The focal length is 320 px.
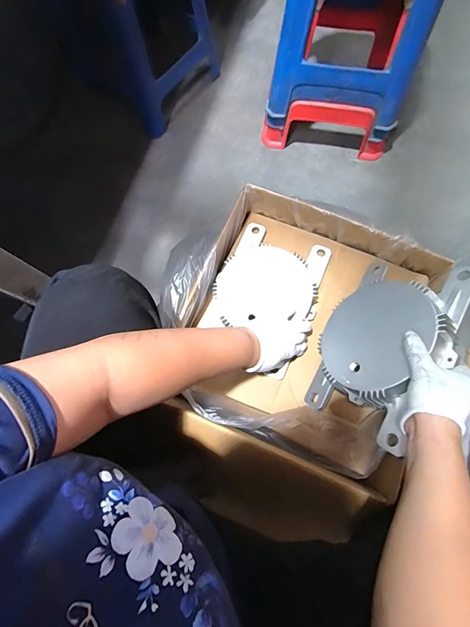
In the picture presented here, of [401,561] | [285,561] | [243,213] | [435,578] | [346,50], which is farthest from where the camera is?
[346,50]

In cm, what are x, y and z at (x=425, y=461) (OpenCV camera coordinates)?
(18.9, 14.6, 32.3)

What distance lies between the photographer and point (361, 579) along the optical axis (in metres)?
0.367

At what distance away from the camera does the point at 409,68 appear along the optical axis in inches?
25.52

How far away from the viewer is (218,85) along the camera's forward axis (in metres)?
0.962

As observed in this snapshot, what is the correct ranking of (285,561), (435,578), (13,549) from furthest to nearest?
(285,561), (435,578), (13,549)

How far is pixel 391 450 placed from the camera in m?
0.398

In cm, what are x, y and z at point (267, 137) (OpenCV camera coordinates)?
(9.4, -50.6, 89.6)

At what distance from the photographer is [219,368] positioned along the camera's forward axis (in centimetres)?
40.4

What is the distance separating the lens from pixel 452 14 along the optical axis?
969 millimetres

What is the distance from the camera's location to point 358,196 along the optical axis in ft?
2.810

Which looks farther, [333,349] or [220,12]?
[220,12]

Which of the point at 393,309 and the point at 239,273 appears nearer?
the point at 393,309

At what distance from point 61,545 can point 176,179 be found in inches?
33.73

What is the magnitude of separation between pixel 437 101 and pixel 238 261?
829mm

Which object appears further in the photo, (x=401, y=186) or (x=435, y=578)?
(x=401, y=186)

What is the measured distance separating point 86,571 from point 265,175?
898 millimetres

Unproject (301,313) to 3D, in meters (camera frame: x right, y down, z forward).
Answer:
(0.113, 0.000, 0.547)

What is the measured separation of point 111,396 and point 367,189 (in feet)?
2.772

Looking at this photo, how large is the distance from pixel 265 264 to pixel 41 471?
1.465 ft

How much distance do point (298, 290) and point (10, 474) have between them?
45.1 cm

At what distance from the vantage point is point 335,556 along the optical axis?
40.5cm

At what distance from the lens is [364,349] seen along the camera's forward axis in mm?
462
